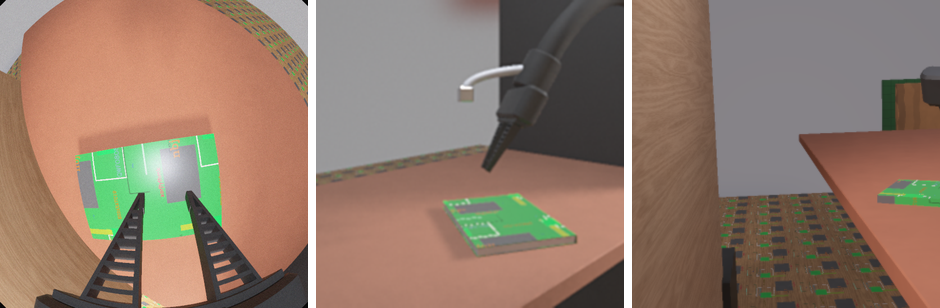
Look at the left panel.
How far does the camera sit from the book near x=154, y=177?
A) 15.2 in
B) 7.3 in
B) 7.3 in
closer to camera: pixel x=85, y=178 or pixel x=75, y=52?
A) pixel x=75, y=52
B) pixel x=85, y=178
B) pixel x=85, y=178
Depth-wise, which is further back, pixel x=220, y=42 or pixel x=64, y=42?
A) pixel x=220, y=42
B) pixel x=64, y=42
B) pixel x=64, y=42
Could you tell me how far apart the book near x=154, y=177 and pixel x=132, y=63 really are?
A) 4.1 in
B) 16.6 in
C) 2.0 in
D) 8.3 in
D) 8.3 in
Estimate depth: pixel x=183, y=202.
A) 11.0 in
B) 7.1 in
B) 7.1 in
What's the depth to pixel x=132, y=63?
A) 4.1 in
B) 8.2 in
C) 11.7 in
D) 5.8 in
B) 8.2 in
